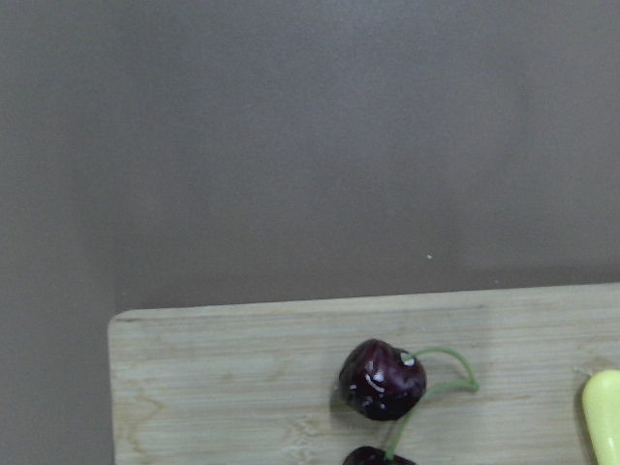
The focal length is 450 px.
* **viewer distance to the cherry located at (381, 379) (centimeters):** 14.9
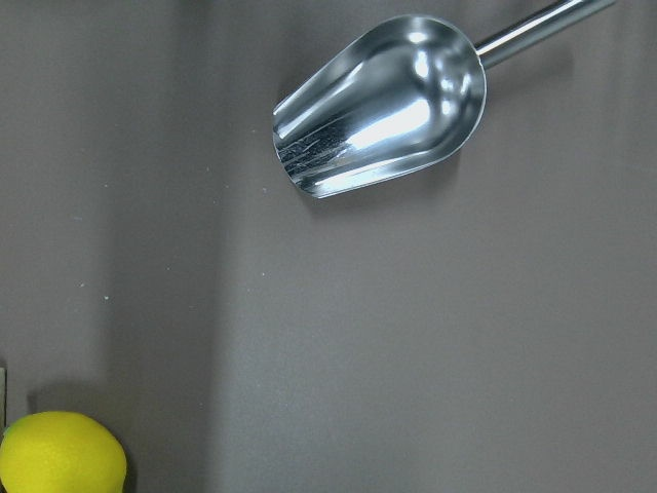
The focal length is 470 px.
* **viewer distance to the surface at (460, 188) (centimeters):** 35.9
